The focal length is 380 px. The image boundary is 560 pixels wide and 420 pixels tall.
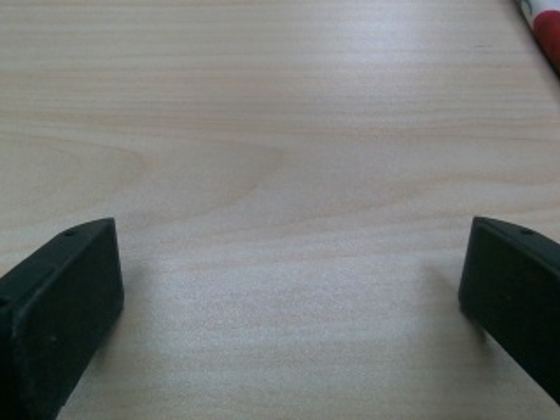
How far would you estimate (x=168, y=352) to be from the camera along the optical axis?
0.293 ft

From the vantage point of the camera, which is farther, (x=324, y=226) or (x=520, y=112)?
(x=520, y=112)

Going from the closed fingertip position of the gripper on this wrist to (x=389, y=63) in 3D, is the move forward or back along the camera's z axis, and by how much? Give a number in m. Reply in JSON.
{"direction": "forward", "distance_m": 0.029}

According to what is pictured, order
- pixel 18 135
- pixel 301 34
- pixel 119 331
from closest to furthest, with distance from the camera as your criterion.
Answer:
pixel 119 331
pixel 18 135
pixel 301 34

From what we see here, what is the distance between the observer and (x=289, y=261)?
0.338 ft

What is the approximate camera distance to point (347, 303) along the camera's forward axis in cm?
9.8

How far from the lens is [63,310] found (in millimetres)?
62

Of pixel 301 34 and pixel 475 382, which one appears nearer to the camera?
pixel 475 382

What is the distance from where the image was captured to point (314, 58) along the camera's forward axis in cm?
14.2

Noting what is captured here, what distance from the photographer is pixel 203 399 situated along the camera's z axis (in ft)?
0.280

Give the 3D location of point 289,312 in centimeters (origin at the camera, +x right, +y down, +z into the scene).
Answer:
(0.2, 2.6, 9.6)

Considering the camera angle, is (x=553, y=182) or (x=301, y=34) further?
(x=301, y=34)

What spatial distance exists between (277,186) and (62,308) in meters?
0.068

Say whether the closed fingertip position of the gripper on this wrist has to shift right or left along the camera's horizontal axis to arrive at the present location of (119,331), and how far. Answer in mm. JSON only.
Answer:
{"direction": "left", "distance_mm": 41}

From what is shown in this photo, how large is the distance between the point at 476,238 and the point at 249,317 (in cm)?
5.5

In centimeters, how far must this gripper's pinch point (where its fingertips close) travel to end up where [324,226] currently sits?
1.2

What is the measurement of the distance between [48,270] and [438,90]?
13.3cm

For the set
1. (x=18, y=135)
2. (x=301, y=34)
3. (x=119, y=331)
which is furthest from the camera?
(x=301, y=34)

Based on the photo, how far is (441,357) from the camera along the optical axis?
94 millimetres

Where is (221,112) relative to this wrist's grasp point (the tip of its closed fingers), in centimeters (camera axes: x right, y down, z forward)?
(-2.2, -4.0, 1.3)

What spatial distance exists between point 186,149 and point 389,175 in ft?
0.209

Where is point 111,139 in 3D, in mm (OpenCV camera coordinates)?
(-55, -23, 119)

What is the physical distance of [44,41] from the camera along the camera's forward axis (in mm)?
139

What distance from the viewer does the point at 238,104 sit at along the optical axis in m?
0.129

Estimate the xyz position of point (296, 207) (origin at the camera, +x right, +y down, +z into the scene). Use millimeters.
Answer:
(5, -1, 111)

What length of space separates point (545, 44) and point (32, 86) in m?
0.187

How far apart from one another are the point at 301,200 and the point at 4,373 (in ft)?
0.265
